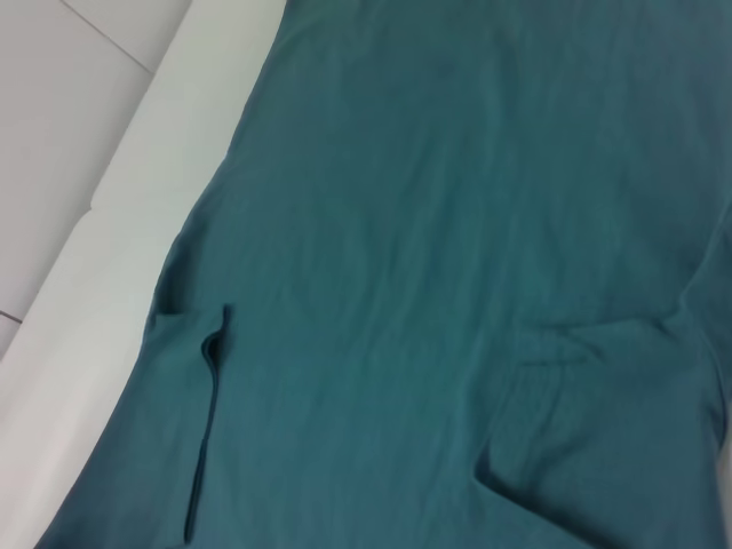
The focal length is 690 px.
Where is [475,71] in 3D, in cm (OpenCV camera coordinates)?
(7.2, -14.4, 48.8)

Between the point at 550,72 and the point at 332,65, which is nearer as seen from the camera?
the point at 550,72

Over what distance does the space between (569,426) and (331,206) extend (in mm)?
272

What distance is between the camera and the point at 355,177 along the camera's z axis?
1.712 ft

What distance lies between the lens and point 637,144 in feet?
1.192

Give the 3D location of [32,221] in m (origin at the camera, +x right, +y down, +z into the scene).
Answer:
(-0.413, -0.068, 0.849)

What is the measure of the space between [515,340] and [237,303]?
10.23 inches

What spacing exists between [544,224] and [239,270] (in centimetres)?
27.6

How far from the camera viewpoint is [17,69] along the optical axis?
2.778 feet

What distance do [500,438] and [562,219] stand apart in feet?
0.401

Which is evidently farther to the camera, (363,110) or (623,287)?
(363,110)

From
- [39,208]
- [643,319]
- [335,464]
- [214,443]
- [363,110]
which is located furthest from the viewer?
[39,208]

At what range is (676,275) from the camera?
0.312m

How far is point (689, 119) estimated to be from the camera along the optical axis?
0.350m

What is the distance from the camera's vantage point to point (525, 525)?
0.987ft

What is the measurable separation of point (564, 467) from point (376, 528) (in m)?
0.106

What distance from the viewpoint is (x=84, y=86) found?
0.904m

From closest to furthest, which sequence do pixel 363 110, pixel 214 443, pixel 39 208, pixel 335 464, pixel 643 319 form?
pixel 643 319 < pixel 335 464 < pixel 214 443 < pixel 363 110 < pixel 39 208

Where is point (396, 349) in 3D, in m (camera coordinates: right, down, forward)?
(0.014, 0.042, 0.405)

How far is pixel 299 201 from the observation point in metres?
0.556

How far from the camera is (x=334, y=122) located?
1.906 feet

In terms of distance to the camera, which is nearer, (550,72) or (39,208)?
(550,72)

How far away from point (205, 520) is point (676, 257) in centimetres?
31.7
